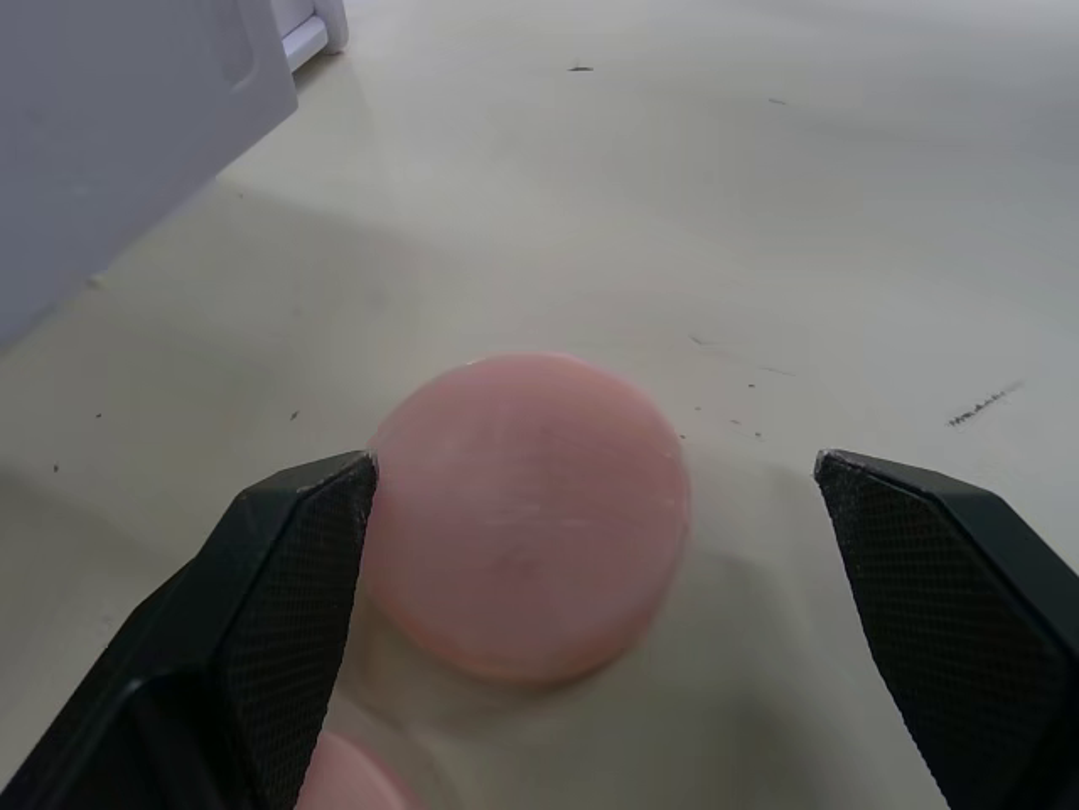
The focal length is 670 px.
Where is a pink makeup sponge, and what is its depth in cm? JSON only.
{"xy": [530, 515], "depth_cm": 10.1}
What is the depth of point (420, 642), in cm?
10.0
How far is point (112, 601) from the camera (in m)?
0.109
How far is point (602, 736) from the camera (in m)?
0.094
